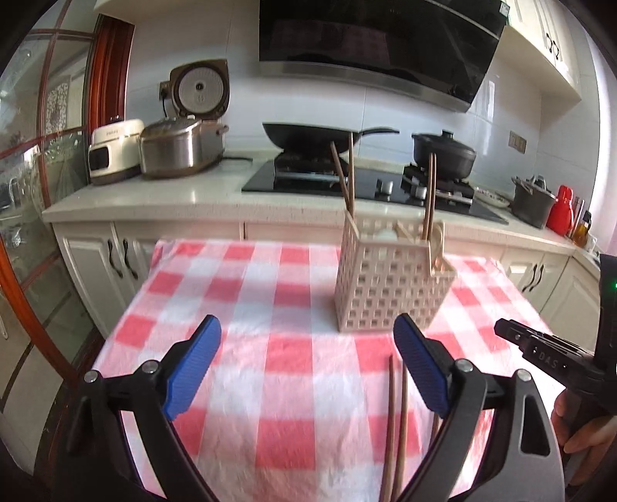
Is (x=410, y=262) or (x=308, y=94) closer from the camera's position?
(x=410, y=262)

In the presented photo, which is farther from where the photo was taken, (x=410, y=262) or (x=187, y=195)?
(x=187, y=195)

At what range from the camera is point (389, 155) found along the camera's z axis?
3.154ft

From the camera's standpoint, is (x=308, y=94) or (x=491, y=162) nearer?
(x=308, y=94)

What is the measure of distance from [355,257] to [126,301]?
0.766 m

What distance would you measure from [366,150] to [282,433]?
103.3 centimetres

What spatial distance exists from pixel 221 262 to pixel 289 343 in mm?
224

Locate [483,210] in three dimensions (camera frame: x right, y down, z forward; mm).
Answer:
(585, -145, 627)

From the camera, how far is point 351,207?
289 millimetres

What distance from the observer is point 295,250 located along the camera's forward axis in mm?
492

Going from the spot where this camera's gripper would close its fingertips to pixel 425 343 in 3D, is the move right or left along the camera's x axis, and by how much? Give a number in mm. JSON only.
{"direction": "right", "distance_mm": 49}

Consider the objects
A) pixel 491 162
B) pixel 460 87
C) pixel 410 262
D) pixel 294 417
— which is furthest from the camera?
pixel 491 162

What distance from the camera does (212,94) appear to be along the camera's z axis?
72.2 centimetres

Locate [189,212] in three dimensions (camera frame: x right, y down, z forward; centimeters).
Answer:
(-24.8, -8.7, 45.2)

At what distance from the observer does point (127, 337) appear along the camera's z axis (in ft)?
0.822

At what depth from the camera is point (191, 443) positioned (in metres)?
0.158

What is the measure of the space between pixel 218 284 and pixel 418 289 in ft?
1.004

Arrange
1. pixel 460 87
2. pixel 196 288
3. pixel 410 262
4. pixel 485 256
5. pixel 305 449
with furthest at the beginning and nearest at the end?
pixel 460 87, pixel 485 256, pixel 196 288, pixel 410 262, pixel 305 449

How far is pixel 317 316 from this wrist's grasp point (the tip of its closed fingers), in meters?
0.214

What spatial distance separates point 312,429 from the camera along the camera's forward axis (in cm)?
19.2

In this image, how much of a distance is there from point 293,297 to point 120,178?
771mm

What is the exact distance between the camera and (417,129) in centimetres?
89.1

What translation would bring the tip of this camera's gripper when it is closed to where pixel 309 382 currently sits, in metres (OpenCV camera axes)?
(0.003, 0.110, 0.111)

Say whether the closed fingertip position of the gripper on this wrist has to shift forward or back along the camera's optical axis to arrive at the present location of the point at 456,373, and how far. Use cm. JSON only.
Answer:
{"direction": "back", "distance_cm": 6.4}

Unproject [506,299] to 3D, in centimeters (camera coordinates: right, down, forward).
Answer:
(44.1, 10.0, 38.3)

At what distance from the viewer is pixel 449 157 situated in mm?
602

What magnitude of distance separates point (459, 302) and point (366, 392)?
27.1cm
